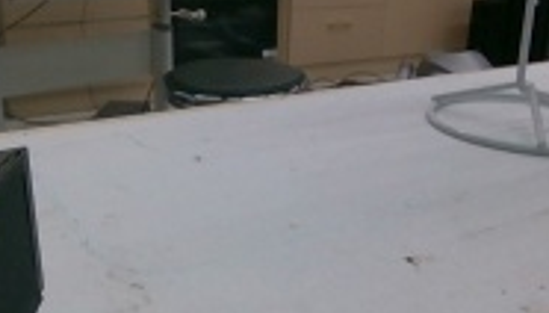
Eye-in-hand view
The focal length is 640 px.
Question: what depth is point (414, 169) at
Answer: around 41.9 centimeters

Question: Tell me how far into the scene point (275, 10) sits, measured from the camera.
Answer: around 246.8 centimeters

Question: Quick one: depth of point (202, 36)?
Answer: around 233.8 centimeters

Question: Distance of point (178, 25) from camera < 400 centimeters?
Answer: yes

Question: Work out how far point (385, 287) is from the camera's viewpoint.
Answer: around 26.9 centimeters

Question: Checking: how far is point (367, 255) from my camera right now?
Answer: around 29.8 centimeters

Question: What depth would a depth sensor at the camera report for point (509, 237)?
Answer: around 32.4 centimeters

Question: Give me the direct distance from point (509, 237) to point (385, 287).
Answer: around 9.1 centimeters

